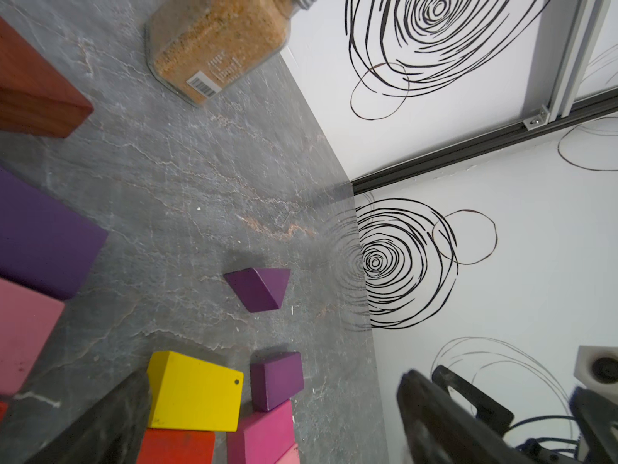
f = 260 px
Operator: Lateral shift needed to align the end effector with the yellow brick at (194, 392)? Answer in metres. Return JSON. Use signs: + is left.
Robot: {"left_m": 0.040}
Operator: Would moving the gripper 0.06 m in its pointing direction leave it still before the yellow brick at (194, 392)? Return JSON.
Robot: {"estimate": false}
